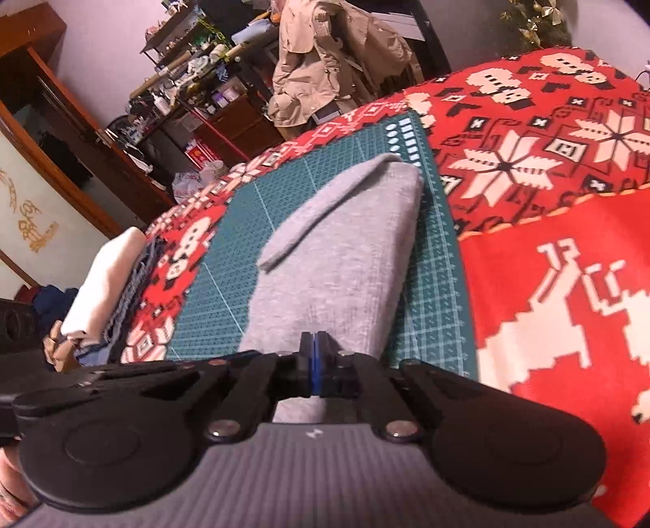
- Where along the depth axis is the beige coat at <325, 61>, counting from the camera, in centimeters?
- Approximately 80.5cm.
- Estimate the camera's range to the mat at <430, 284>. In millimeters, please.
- About 176mm from the camera.
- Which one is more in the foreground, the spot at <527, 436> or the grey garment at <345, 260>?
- Going with the spot at <527, 436>.
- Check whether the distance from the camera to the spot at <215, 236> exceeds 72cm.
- nope
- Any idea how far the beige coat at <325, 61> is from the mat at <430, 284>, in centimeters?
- About 91.8cm.
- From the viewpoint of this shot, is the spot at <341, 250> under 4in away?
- nope
